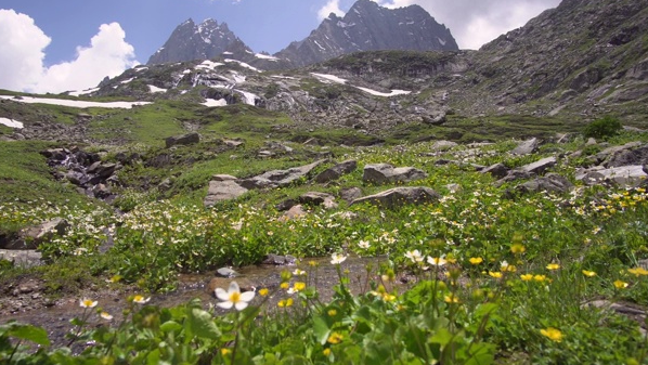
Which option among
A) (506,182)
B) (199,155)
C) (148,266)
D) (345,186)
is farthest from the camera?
(199,155)

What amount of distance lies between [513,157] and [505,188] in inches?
259

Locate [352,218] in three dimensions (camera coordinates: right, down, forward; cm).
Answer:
(78, 98, 1085)

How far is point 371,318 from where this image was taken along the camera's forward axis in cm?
262

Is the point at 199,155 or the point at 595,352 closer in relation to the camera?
the point at 595,352

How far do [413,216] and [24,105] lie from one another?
261 feet

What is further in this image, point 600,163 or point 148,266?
point 600,163

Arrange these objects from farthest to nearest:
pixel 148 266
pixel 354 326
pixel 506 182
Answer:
1. pixel 506 182
2. pixel 148 266
3. pixel 354 326

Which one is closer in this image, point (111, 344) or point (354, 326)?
point (111, 344)

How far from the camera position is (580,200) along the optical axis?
333 inches

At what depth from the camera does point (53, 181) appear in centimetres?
2455

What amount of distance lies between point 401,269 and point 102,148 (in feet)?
119

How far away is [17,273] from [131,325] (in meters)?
6.22

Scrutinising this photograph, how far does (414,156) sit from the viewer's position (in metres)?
23.9

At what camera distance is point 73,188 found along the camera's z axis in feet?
78.4

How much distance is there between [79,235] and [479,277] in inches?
347

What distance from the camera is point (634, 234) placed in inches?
206

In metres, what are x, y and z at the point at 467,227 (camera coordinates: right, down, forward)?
(2.69, 0.86, 7.50)

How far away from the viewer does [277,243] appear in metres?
8.93

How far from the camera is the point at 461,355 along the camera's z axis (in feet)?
6.94

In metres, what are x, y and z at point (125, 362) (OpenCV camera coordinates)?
(-1.11, 1.01, 2.19)

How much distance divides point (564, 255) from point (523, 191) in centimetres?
559

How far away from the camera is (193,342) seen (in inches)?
114
